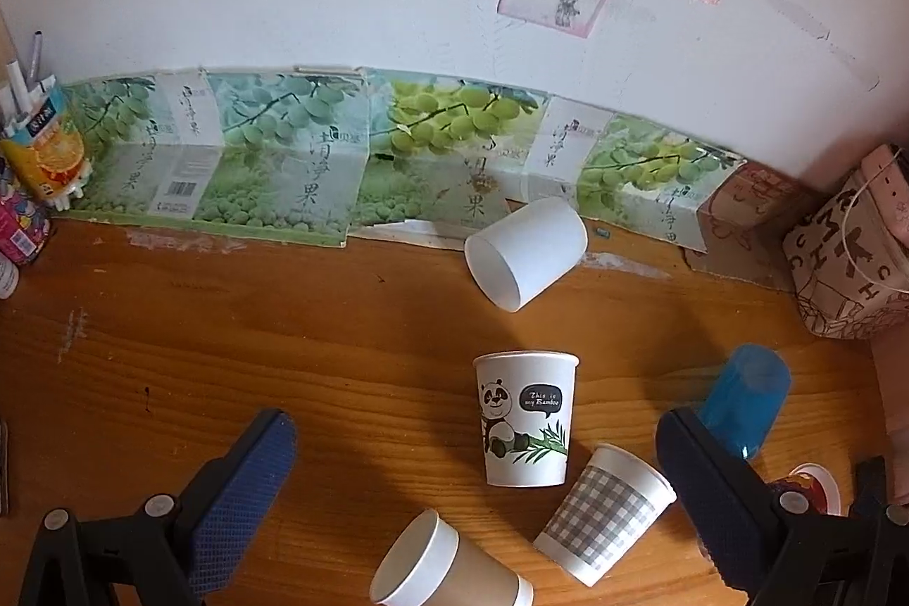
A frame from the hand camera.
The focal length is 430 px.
Does the plain white cup at pixel column 535, row 244 span less than 100 millimeters in width? True or false?
Answer: true
With fingers that open to 40 millimeters, is the panda-print cup at pixel column 524, row 387 too wide for the gripper to close around it? True or false?
Answer: true
The plain white cup at pixel column 535, row 244 is where the brown-sleeved cup at pixel column 437, row 578 needs to go. Does it have to move closer to the camera or farther from the camera?
Answer: farther
To place the blue plastic cup at pixel column 738, row 412 at the plain white cup at pixel column 535, row 244, which direction across the image would it travel, left or right?
Answer: left
To reach the blue plastic cup at pixel column 738, row 412, which way would the brown-sleeved cup at pixel column 437, row 578 need to slide across the image, right or left?
Answer: right
Pretend the robot grabs the blue plastic cup at pixel column 738, row 412 and brings it to the panda-print cup at pixel column 524, row 387. Does the gripper carry it left or right in the frame?
Answer: left
Which way does the plain white cup at pixel column 535, row 244 have to go in the picture to reach the blue plastic cup at pixel column 738, row 412? Up or down?
Answer: down
Answer farther or closer: relative to the camera, which way must the blue plastic cup at pixel column 738, row 412 move to reach the brown-sleeved cup at pixel column 437, row 578?
Answer: closer
